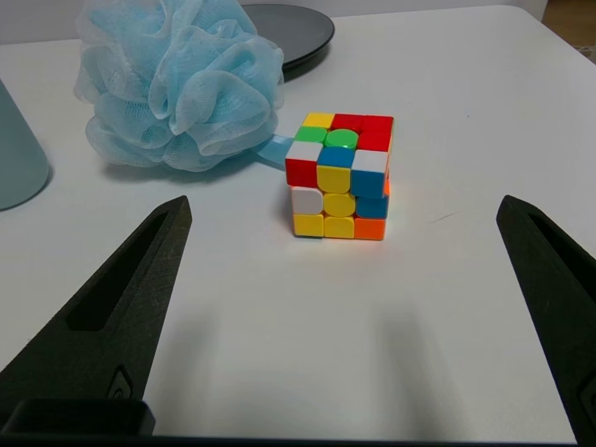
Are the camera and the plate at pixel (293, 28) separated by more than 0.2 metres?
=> yes
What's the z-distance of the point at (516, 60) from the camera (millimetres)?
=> 430 millimetres
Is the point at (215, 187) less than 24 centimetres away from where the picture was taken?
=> no
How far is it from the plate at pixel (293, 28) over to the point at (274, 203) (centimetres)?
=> 32.4 centimetres
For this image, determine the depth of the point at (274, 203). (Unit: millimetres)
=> 284 millimetres
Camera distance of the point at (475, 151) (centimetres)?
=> 31.1 centimetres
